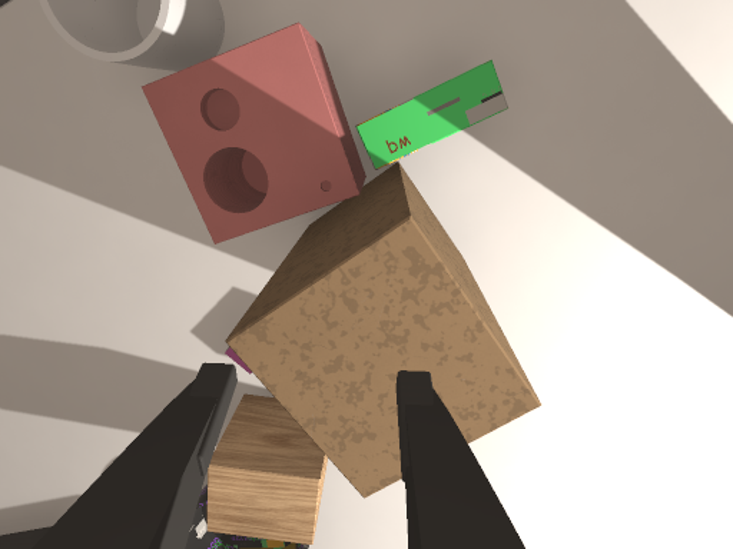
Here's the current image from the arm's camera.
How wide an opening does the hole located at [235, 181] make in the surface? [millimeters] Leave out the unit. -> 35
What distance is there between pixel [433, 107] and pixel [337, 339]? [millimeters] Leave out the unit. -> 153
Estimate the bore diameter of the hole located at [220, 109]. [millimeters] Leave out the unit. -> 20
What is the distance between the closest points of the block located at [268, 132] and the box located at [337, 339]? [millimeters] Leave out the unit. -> 4
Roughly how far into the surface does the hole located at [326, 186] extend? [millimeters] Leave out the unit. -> 3
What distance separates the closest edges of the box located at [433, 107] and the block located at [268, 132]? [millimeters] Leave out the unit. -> 8
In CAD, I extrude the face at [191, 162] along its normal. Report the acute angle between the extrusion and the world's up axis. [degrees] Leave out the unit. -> 0
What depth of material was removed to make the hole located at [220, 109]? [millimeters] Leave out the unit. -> 8
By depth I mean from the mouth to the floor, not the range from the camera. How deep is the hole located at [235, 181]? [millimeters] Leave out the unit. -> 68
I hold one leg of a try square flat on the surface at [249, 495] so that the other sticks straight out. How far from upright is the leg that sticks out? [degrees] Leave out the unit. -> 0
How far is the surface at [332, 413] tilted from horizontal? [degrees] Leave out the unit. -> 0
